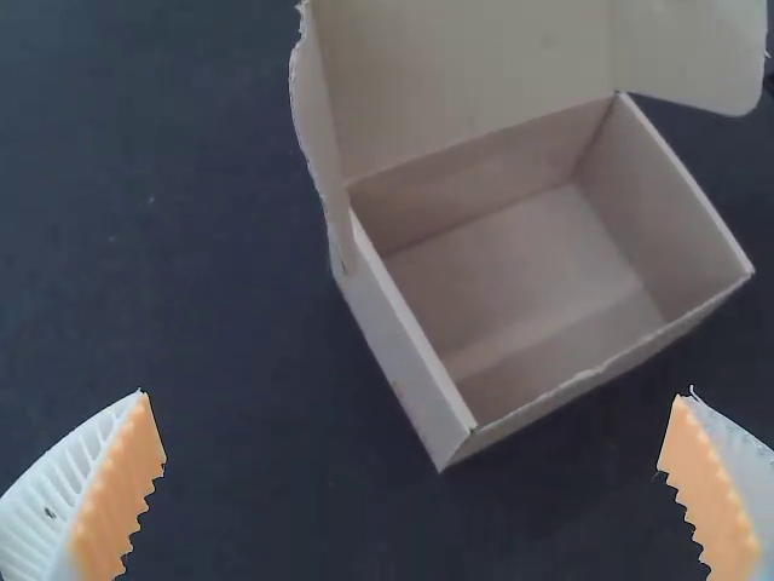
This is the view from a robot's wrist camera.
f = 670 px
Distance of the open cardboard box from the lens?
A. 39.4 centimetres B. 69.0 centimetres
A

